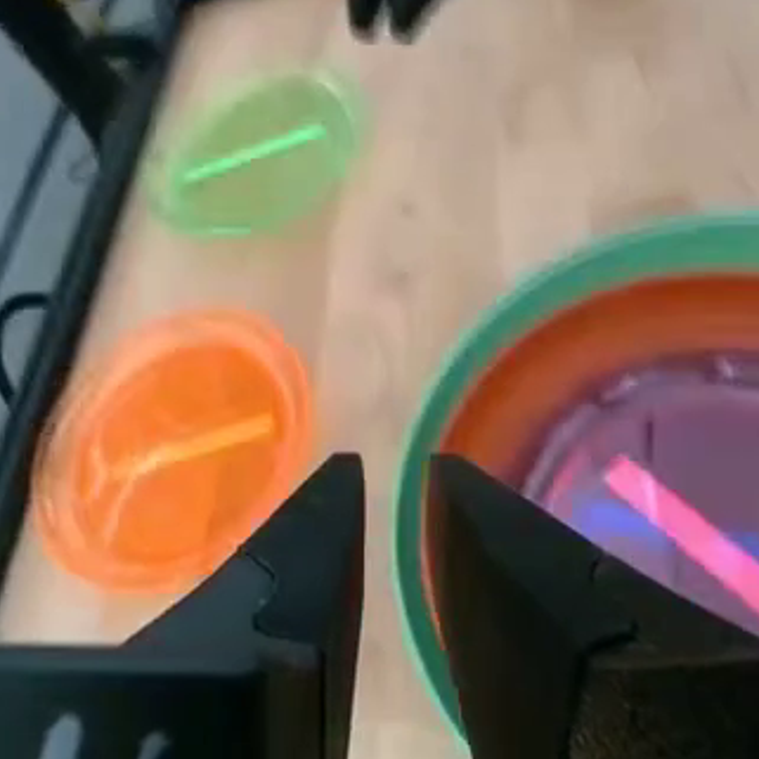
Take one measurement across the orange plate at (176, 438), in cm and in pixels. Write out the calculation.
True size ~ 16.0 cm
Edge pixels: (56, 560), (285, 341)
Apparent size = sqrt((285 - 56)**2 + (560 - 341)**2) = 317 px
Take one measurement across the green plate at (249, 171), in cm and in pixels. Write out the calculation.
True size ~ 15.0 cm
Edge pixels: (156, 210), (355, 111)
Apparent size = sqrt((355 - 156)**2 + (210 - 111)**2) = 222 px
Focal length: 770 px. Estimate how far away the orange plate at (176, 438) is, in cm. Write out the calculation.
Distance from the camera = focal length * true size / apparent size = 770 * 16.0 / 317 = 38.9 cm
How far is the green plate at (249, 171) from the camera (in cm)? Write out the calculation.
Distance from the camera = focal length * true size / apparent size = 770 * 15.0 / 222 = 52.0 cm
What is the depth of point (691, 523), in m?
0.272
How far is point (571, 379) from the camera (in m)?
0.301
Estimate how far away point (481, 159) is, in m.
0.447
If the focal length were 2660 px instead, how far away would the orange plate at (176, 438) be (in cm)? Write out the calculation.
Distance from the camera = focal length * true size / apparent size = 2660 * 16.0 / 317 = 134.3 cm
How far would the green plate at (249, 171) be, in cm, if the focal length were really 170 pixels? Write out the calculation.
Distance from the camera = focal length * true size / apparent size = 170 * 15.0 / 222 = 11.5 cm
